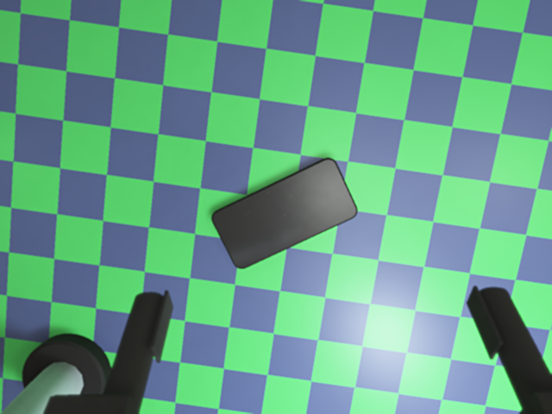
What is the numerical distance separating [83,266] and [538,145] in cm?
48.7

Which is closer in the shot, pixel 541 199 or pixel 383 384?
pixel 541 199

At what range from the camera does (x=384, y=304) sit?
0.438m

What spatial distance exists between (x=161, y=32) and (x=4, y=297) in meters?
0.329

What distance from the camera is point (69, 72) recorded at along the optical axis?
40.9cm

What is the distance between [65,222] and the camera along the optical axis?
432 millimetres

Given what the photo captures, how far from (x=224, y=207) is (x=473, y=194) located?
25.5 cm

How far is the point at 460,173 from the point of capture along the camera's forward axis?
41.7 centimetres

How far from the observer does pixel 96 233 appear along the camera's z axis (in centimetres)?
43.3

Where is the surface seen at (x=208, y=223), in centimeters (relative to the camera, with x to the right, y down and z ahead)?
(-7.1, 1.8, 42.9)

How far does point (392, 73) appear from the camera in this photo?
1.326 feet

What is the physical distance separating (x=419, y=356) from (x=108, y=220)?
14.37 inches

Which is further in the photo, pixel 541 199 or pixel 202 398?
pixel 202 398

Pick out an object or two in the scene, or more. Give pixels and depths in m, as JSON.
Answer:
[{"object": "phone", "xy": [285, 213], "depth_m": 0.418}]

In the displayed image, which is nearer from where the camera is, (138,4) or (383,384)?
(138,4)

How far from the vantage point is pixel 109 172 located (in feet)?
1.388

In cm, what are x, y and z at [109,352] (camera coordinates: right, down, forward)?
(-18.4, 16.0, 45.2)

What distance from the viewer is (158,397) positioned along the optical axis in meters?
0.459
